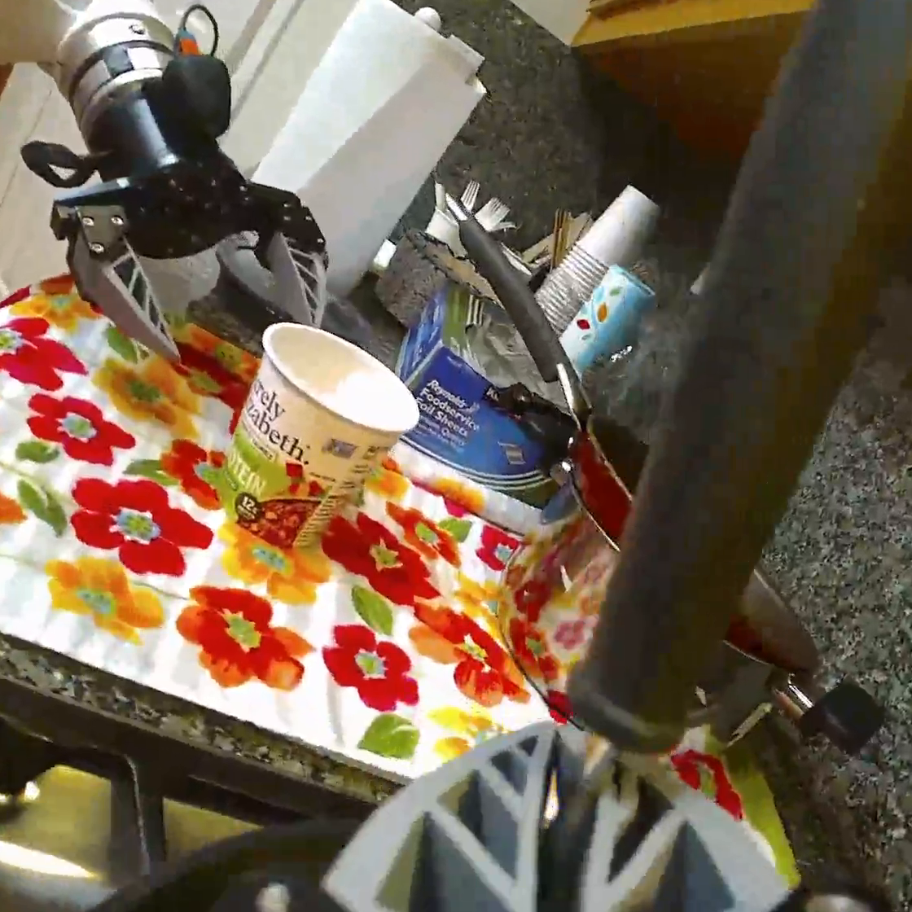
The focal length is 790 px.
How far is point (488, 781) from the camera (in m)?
0.098
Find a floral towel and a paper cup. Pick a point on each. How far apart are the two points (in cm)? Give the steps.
Floral towel: at (34, 488), depth ≈ 33.3 cm
Paper cup: at (324, 409), depth ≈ 37.8 cm
Offset across the image ≈ 12.6 cm
Depth offset = 37.8 - 33.3 = 4.5 cm
Distance = √(offset across the image² + depth offset²) = √(12.6² + 4.5²) = 13.4 cm
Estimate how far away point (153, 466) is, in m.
0.408
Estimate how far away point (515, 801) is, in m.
0.094
